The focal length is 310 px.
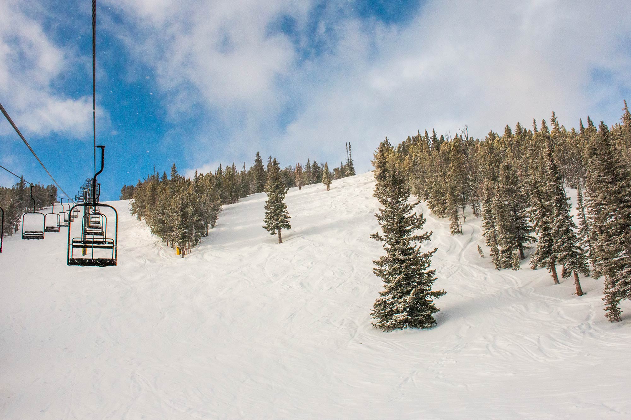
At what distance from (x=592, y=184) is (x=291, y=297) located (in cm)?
2597

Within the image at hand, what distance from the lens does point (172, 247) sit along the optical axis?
171 ft

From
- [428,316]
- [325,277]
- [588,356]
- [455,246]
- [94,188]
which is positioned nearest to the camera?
[94,188]

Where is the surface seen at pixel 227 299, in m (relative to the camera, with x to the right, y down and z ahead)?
(-9.04, 9.18, 31.95)

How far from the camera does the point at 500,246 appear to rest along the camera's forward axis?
129ft

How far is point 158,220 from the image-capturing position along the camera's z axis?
52188 millimetres

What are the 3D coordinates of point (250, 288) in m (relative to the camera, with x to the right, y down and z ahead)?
(-7.21, 8.70, 34.78)

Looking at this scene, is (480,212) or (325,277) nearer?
(325,277)

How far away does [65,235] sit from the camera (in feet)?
217

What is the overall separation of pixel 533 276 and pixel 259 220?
4709 centimetres

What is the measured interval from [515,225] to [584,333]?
79.6ft

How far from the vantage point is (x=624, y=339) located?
1666cm

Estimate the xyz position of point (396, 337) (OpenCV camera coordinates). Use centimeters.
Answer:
(533, 839, 2053)

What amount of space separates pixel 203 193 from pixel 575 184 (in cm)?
8008

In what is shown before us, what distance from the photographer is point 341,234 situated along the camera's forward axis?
5056 centimetres

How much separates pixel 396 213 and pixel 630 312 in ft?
53.8

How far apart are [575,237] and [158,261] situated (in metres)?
48.3

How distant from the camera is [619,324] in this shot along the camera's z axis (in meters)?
19.0

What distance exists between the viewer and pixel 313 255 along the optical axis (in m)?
43.5

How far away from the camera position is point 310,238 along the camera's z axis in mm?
49812

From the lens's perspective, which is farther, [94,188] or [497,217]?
[497,217]

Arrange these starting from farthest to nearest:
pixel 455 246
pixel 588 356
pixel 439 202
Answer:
pixel 439 202, pixel 455 246, pixel 588 356

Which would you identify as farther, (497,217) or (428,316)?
(497,217)
